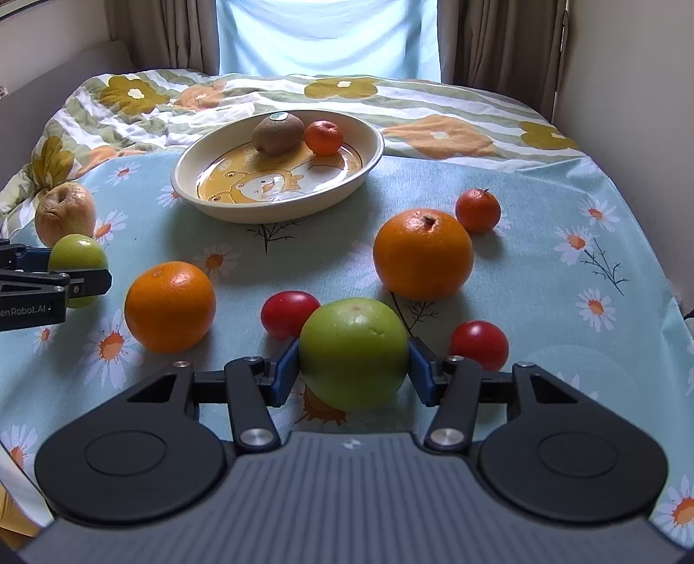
The light-blue daisy cloth at (564, 282) lies at a distance from the small tangerine at (478, 209) of about 9 cm.
From the lens, the light-blue daisy cloth at (564, 282) is about 21 cm away.
The small tangerine at (478, 209) appears at a camera distance of 23 cm.
Of the point at (368, 94) and the point at (387, 24), the one nearer the lens is the point at (368, 94).
